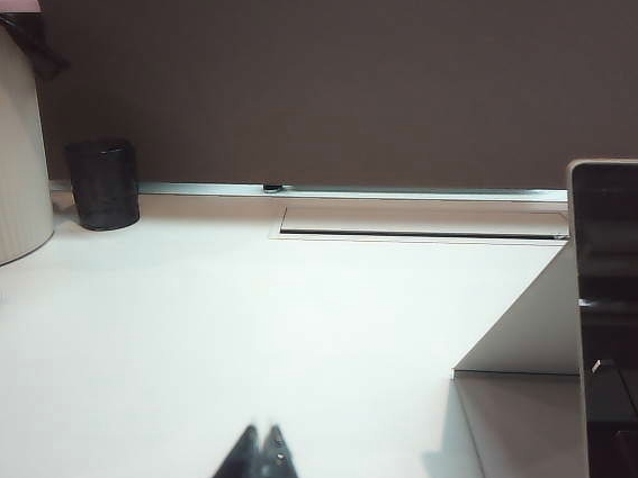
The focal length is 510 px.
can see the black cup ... YES
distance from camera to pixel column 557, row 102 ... 67.3 cm
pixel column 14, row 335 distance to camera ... 43.2 cm
